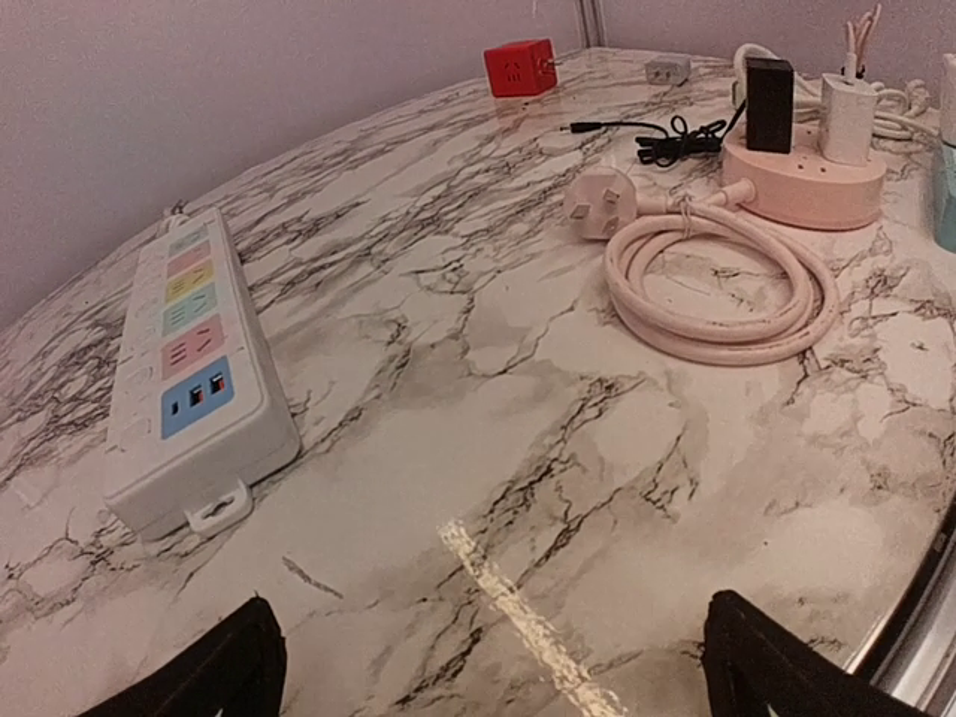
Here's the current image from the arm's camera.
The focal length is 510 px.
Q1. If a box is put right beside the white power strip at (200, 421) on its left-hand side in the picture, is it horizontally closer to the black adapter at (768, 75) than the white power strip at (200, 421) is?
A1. no

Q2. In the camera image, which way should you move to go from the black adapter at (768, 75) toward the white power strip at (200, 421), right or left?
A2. left

